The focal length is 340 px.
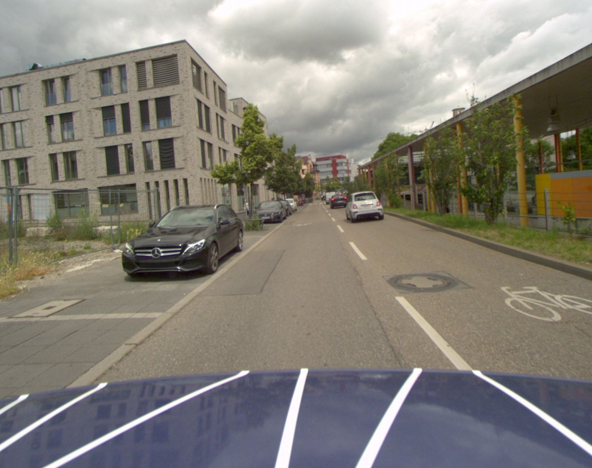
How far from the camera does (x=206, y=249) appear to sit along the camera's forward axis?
6.94 m

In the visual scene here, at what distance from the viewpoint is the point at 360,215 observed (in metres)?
15.6

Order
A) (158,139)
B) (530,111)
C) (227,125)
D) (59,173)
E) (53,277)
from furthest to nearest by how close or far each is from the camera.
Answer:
(227,125)
(59,173)
(158,139)
(530,111)
(53,277)

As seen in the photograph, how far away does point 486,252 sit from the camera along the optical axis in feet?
26.3

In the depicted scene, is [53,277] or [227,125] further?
[227,125]

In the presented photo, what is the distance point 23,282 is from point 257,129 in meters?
10.8

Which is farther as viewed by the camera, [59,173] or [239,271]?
[59,173]

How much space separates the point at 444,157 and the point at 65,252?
14263 mm

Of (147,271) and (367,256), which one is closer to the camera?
(147,271)

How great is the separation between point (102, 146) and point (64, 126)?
4.94 metres

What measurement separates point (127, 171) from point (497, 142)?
27708mm

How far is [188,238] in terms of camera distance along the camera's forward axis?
23.4ft

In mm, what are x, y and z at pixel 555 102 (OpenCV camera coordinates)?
(11290, -5725, 13789)

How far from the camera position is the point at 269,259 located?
30.8 ft

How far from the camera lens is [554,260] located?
6.24m

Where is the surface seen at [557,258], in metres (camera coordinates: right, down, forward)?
(4.98, 0.45, 6.32)

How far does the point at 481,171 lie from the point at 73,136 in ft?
107

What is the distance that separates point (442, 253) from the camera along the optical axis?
27.6 feet

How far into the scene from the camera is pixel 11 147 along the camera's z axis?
30.9 m

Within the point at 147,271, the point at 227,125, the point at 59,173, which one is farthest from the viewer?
the point at 227,125

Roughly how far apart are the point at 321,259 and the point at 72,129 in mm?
35208

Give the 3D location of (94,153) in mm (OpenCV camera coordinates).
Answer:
(-17287, -7005, 28681)

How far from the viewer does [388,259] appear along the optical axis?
27.3ft
